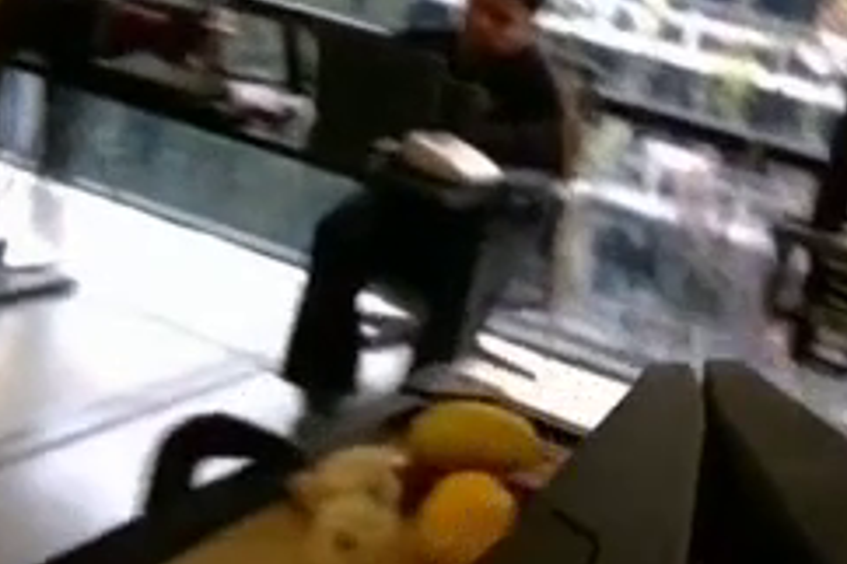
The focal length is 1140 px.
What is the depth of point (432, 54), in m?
2.434
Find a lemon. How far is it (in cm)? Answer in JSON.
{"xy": [463, 516], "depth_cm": 62.0}
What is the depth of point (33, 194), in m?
3.790
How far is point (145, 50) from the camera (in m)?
2.445
